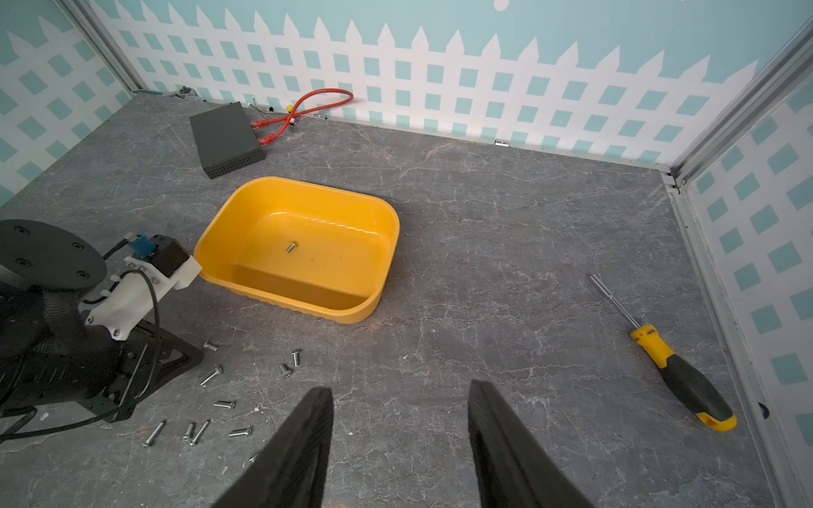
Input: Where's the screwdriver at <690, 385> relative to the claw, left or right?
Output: right
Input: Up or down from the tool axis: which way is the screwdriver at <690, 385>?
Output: down
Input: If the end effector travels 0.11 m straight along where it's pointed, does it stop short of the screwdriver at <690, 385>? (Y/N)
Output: Y
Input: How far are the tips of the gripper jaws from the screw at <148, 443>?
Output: around 0.370 m
